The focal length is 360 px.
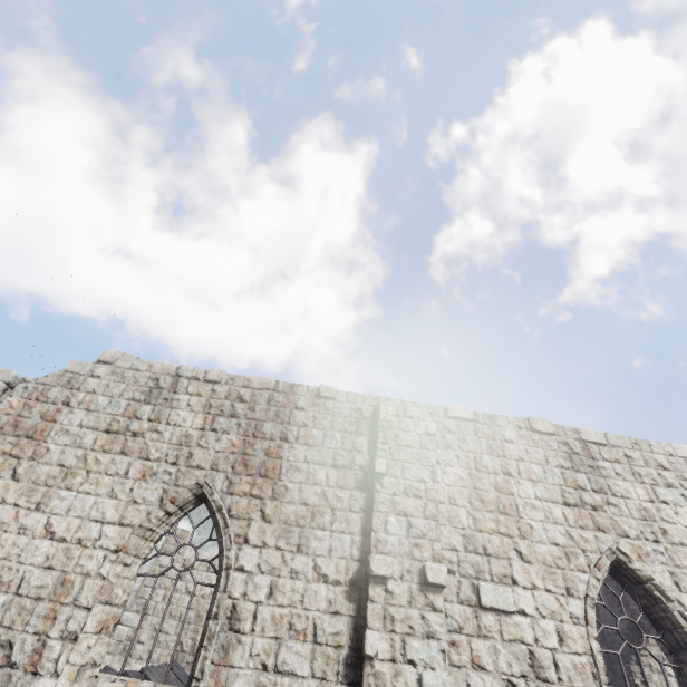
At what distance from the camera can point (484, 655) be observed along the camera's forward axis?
5735 mm

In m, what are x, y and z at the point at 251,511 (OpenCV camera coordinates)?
(-1.80, 3.31, 6.93)

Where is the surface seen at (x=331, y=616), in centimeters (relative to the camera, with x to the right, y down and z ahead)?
(-20, 462, 595)

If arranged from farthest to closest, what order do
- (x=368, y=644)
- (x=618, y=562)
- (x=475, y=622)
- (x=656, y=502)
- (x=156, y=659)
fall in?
(x=156, y=659), (x=656, y=502), (x=618, y=562), (x=475, y=622), (x=368, y=644)

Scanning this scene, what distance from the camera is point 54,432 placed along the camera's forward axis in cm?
764

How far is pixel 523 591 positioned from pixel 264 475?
17.3 feet

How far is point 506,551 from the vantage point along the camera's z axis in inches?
267

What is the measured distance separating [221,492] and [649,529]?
883 cm

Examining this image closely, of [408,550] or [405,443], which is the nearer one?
[408,550]

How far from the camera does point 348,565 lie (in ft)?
21.1

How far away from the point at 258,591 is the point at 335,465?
259cm

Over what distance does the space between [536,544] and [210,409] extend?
7435 millimetres

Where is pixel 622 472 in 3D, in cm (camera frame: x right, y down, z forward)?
(639, 299, 809)

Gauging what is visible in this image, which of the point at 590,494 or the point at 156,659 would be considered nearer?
the point at 590,494

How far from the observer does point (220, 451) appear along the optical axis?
25.2 ft

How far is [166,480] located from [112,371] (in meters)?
3.32

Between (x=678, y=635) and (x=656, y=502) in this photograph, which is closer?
(x=678, y=635)

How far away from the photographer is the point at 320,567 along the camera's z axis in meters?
6.41

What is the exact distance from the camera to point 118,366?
29.2 feet

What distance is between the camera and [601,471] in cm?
808

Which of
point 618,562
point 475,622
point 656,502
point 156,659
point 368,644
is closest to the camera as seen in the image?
point 368,644

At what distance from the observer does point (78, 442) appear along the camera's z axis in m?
7.55

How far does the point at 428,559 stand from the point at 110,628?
18.0 ft
